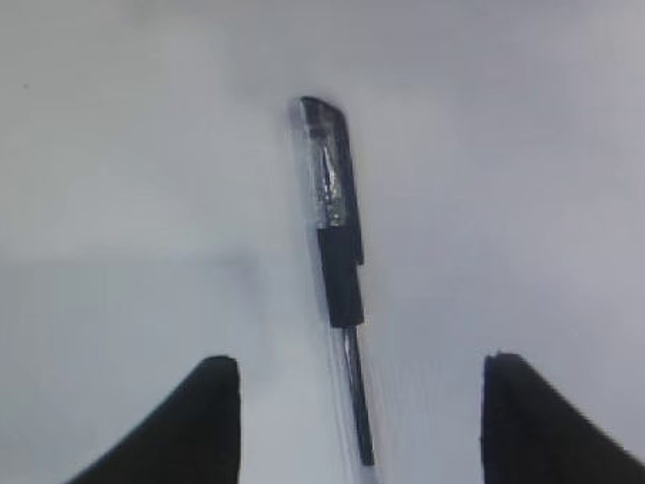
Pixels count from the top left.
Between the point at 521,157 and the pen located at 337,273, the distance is 6 centimetres.
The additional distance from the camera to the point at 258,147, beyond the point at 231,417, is 9 centimetres.
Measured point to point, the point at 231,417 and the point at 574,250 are 13 centimetres apart.
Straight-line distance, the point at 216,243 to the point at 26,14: 8 centimetres.
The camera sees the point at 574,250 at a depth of 21 centimetres.
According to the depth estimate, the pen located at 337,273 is 20 centimetres from the camera.
